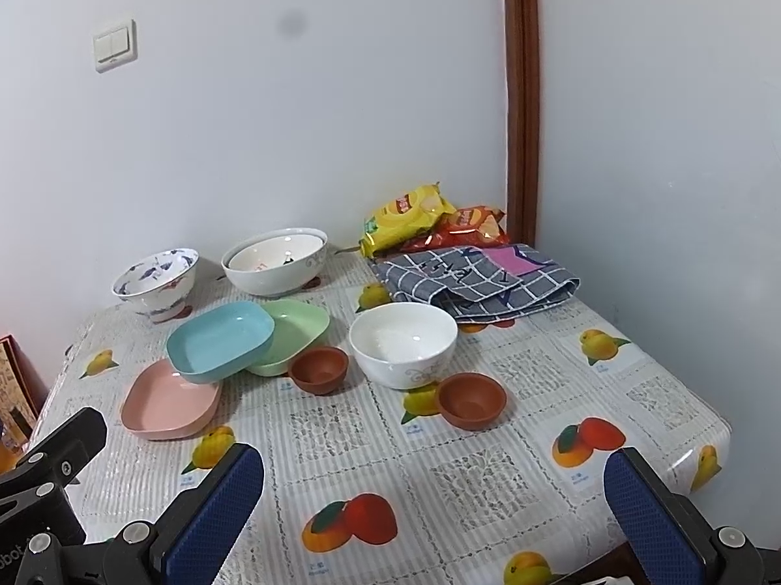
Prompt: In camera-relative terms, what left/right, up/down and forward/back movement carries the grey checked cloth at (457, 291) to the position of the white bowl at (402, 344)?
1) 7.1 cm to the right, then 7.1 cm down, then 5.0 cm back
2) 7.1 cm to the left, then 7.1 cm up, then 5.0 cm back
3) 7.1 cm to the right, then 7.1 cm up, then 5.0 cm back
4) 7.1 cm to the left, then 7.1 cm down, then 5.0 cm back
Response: 4) 7.1 cm to the left, then 7.1 cm down, then 5.0 cm back

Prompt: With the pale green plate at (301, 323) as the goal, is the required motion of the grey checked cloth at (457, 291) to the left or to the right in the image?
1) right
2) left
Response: 2) left

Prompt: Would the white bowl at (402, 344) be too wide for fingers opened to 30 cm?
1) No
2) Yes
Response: 1) No

